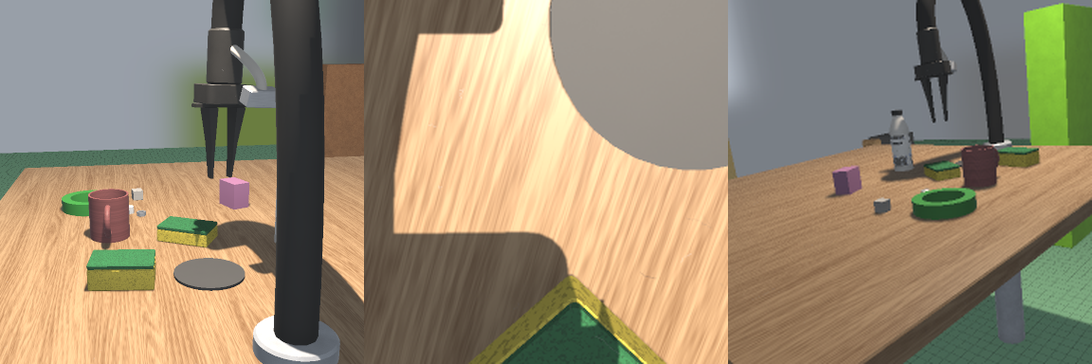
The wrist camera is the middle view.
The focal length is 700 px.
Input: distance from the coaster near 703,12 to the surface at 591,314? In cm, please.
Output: About 11.0 centimetres, straight-line.
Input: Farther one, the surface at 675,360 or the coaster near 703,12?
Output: It's the surface at 675,360.
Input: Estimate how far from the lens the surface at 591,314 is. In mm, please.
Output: Close to 247 millimetres.
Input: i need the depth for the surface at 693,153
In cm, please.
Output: 24.7 centimetres.
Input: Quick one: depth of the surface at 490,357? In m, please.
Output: Close to 0.260 metres.
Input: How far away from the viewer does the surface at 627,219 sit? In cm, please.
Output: 25.8 centimetres or so.
